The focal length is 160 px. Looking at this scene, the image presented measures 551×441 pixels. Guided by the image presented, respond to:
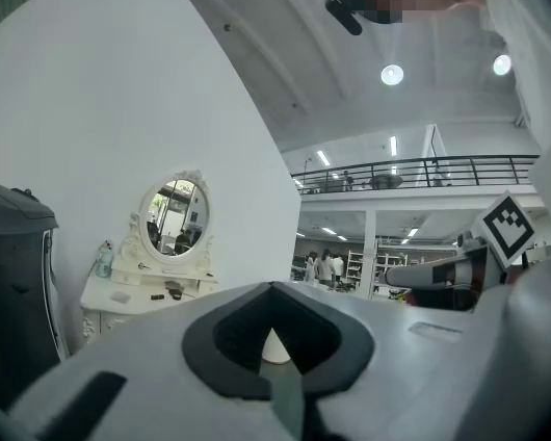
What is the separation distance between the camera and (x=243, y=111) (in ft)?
4.81

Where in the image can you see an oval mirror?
[175, 216]

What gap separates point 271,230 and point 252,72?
4.56m

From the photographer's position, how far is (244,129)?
1498 mm

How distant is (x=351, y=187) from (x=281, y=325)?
447.6cm

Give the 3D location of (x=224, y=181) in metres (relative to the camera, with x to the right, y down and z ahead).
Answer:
(-0.463, -0.350, 1.341)

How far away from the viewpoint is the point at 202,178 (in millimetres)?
1142

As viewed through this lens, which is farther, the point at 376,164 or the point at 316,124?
the point at 316,124

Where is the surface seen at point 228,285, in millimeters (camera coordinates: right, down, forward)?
(-453, 640, 1443)

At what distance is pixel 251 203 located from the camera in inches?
64.24

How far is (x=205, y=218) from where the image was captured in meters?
1.24

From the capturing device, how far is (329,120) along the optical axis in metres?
4.26

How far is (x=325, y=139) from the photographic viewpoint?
15.782 feet

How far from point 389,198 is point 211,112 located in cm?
373.7

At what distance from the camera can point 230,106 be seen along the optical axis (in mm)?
1313

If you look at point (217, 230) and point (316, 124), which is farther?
point (316, 124)

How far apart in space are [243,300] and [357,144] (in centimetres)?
595.4

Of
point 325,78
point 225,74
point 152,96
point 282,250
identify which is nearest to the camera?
point 152,96

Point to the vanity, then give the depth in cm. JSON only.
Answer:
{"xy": [142, 295], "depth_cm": 63.6}
